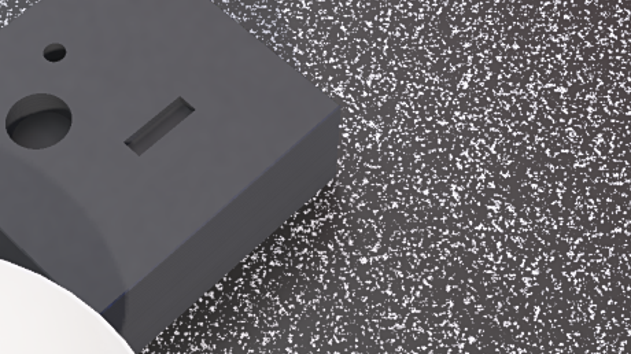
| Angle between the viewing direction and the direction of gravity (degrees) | 30 |
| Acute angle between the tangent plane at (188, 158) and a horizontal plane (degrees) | 0 |
